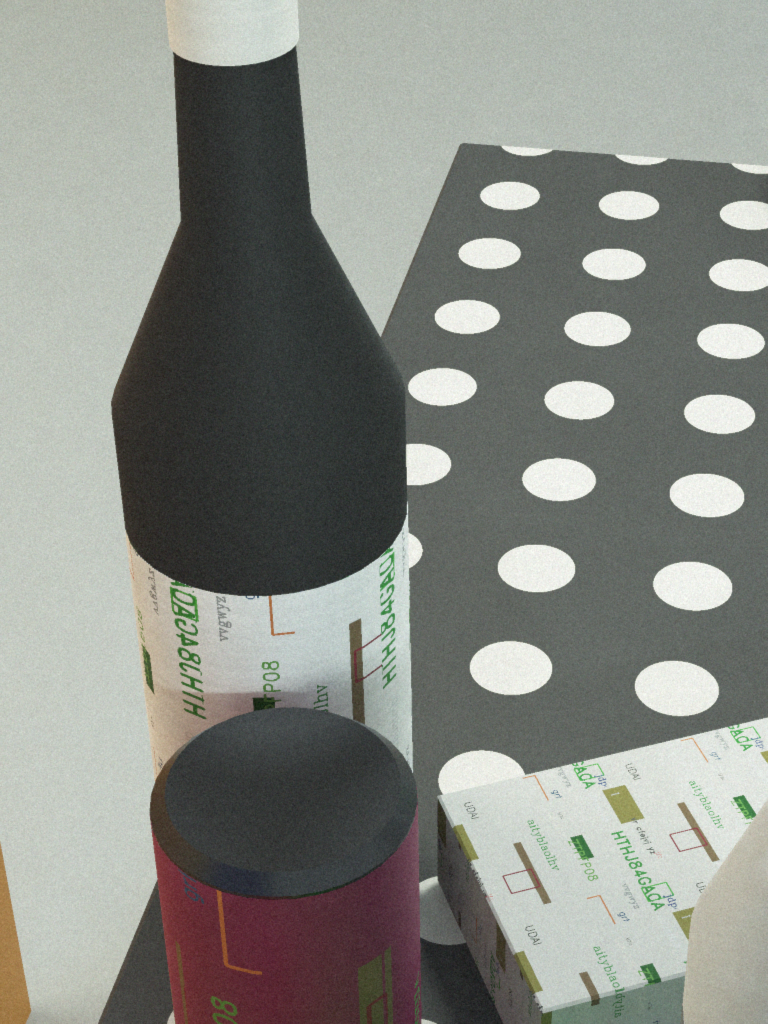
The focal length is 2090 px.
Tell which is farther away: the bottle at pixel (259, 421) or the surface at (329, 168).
The surface at (329, 168)
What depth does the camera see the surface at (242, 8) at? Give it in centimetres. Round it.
46cm
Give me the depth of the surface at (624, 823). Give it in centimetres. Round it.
62cm
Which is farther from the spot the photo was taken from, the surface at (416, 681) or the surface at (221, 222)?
The surface at (416, 681)
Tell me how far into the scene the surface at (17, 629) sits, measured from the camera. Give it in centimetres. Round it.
196cm
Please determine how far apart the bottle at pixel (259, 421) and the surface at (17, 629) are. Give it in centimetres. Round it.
149cm
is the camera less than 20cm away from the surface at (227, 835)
No
